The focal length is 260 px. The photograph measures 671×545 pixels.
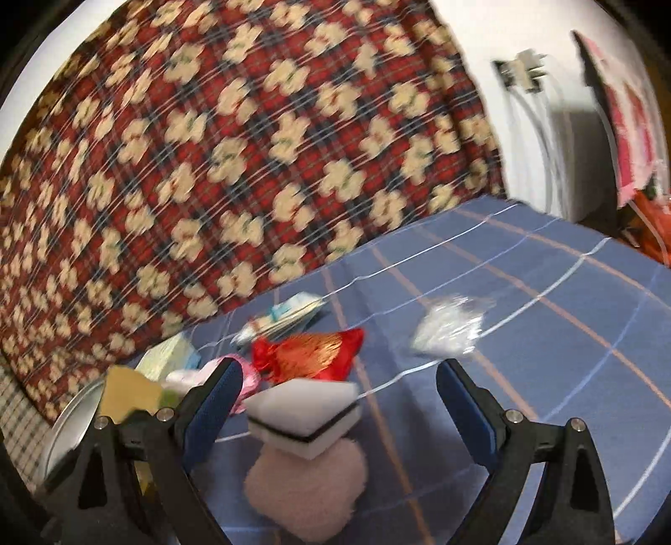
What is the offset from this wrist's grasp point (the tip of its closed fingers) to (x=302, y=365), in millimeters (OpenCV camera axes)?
(-31, 27, 76)

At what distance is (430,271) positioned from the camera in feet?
1.008

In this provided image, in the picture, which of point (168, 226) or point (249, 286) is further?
point (249, 286)

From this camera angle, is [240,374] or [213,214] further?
[213,214]

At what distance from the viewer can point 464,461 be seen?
11.6cm

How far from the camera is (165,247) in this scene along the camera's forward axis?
373 millimetres

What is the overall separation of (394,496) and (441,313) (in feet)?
0.498

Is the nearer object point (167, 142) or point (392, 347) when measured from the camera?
point (392, 347)

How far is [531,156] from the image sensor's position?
17.17 inches

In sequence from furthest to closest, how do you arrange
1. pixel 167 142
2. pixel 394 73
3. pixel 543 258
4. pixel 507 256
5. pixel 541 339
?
pixel 394 73 → pixel 167 142 → pixel 507 256 → pixel 543 258 → pixel 541 339

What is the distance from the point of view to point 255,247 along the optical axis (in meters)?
0.428

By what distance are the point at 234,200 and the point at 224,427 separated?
0.336 m

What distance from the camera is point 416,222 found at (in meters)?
0.451

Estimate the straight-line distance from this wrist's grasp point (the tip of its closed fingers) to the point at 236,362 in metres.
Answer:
0.052

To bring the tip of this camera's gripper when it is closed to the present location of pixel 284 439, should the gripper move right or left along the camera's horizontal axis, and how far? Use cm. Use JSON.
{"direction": "left", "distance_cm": 3.2}

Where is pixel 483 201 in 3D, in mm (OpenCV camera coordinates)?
(278, -168, 418)

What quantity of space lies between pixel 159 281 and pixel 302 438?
0.425 m

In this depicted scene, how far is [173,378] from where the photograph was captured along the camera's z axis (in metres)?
0.225

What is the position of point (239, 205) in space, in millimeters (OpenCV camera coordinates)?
(-164, -138, 388)

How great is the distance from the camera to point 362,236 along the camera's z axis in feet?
1.499

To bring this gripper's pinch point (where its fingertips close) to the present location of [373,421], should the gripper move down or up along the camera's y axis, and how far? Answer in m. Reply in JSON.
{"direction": "down", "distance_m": 0.061}

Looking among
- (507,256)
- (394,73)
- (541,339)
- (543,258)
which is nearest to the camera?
(541,339)

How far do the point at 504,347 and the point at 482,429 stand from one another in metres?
0.136

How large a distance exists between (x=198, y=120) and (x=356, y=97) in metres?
0.261

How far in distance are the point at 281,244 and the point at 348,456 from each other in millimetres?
371

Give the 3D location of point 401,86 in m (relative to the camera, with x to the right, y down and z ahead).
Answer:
(0.113, -0.361, 0.345)

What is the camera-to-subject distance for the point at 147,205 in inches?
13.03
